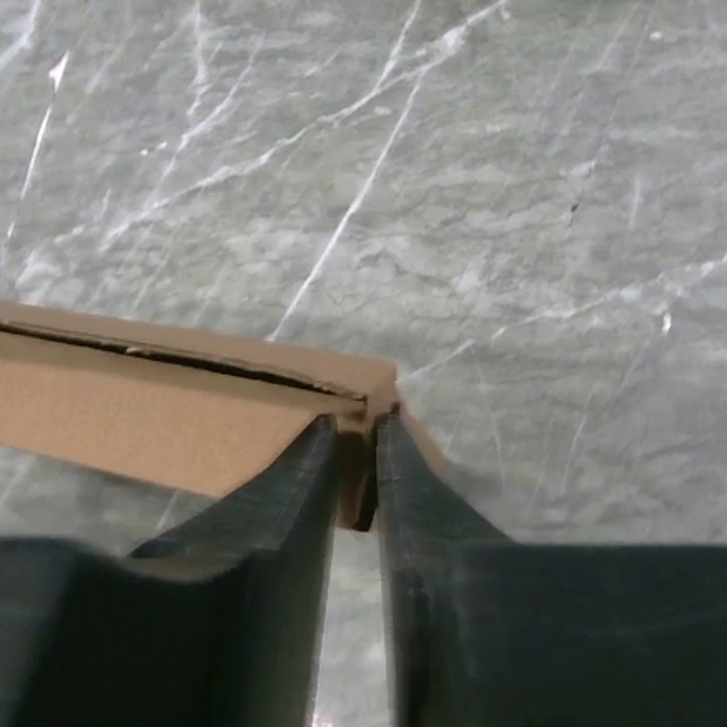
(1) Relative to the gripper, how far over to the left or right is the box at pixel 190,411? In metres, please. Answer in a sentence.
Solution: The left-right offset of the box at pixel 190,411 with respect to the end effector is 0.040 metres left.
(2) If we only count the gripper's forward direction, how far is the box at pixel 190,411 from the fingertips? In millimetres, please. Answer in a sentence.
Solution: Along where the gripper points, the separation between its tips and the box at pixel 190,411 is 9 millimetres.
